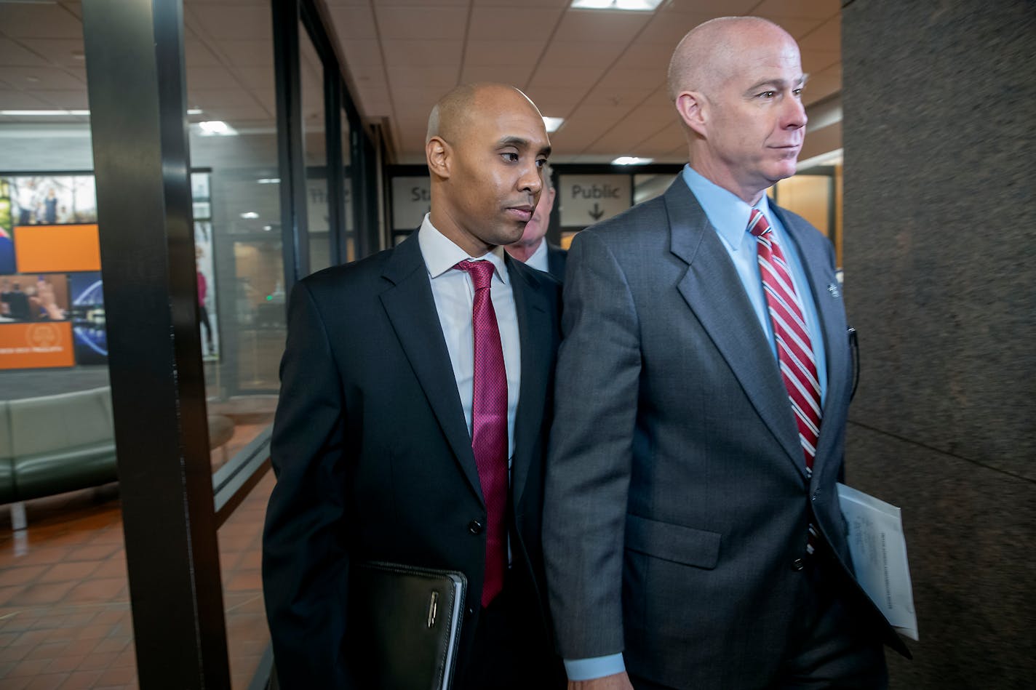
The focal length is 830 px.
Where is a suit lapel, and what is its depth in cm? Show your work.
Pixel: (730, 315)
Edge pixels: (669, 187), (804, 475)
Size in the image = sqrt((804 - 669)**2 + (475 - 187)**2) = 318 px
Actual size ~ 42.3 cm
Distance = focal length * actual size / size in the image = 830 * 42.3 / 318 = 110.4 cm
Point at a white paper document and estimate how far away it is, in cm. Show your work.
Pixel: (879, 556)
Edge pixels: (853, 488), (913, 639)
Size in the image = sqrt((913 - 853)**2 + (639 - 488)**2) = 162 px
Actual size ~ 22.5 cm
Distance = focal length * actual size / size in the image = 830 * 22.5 / 162 = 115.3 cm
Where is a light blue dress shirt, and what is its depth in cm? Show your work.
Pixel: (751, 281)
Edge pixels: (618, 670), (764, 194)
Size in the image = sqrt((764 - 618)**2 + (670 - 194)**2) = 498 px
Actual size ~ 71.2 cm
Distance = focal length * actual size / size in the image = 830 * 71.2 / 498 = 118.7 cm
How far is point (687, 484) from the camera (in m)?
1.119
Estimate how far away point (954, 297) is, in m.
1.365
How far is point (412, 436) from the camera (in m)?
1.199
